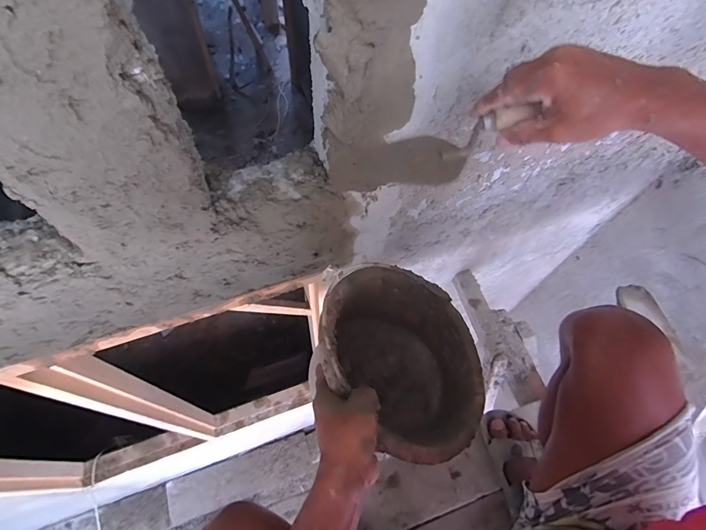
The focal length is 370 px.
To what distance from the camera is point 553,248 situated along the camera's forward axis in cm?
109.3

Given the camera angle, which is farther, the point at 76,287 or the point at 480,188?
the point at 480,188

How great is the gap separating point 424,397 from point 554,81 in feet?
1.40

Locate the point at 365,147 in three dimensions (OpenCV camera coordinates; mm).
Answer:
(15, -145, 449)

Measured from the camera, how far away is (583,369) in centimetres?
40.7

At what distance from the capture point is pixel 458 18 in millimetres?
349

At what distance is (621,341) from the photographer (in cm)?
39.2

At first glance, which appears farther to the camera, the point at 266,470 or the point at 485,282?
the point at 266,470

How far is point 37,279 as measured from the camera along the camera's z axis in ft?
1.50

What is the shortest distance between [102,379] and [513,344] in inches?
39.21

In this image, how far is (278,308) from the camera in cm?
85.2

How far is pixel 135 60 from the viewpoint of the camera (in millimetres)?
300

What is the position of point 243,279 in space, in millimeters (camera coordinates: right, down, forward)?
(-184, 24, 615)

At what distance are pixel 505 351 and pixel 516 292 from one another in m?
0.62

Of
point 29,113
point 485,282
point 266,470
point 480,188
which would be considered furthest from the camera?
point 266,470

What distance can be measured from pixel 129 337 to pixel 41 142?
0.42 meters

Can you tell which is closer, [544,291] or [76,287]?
[76,287]

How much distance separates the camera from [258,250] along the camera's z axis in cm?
56.0

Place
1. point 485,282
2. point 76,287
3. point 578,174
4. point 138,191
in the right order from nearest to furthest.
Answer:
point 138,191, point 76,287, point 578,174, point 485,282

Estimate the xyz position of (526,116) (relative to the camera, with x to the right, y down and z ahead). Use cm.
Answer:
(16.6, -14.2, 35.0)

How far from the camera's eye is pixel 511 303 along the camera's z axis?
154.7 cm

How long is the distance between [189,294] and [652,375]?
2.046ft

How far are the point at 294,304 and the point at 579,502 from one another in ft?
2.04
